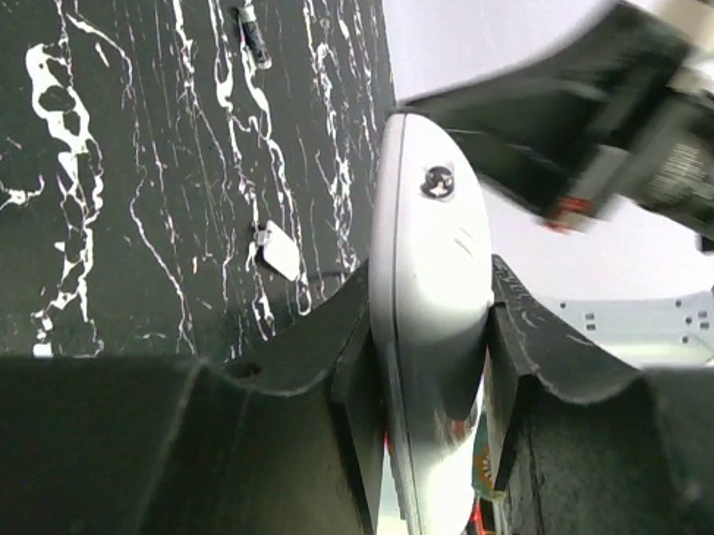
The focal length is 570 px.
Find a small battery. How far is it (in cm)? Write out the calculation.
Pixel: (254, 38)
Edges: (243, 6), (264, 69)
Apparent size = √((264 − 243)² + (69 − 6)²) = 66 px
True size ≈ 4.2 cm
Distance from the camera = focal length × true size ÷ apparent size = 570 × 4.2 ÷ 66 = 36.3 cm
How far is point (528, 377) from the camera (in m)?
0.069
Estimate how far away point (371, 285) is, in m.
0.089
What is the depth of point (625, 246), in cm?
84.8
